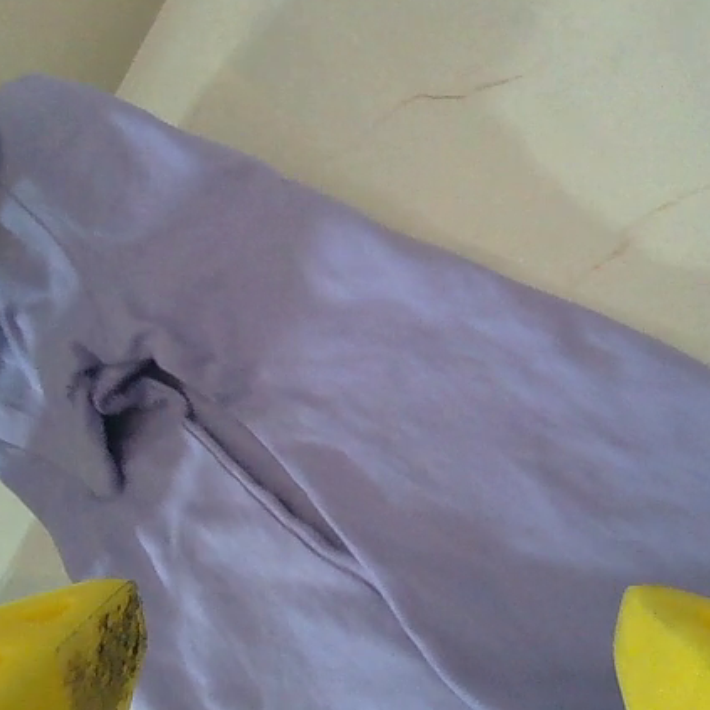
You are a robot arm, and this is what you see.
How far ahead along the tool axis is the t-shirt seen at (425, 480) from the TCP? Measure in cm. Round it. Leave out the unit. 13
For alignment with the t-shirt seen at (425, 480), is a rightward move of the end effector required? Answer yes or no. Yes
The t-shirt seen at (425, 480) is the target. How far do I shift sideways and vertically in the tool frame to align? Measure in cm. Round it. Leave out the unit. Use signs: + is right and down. (2, 7)
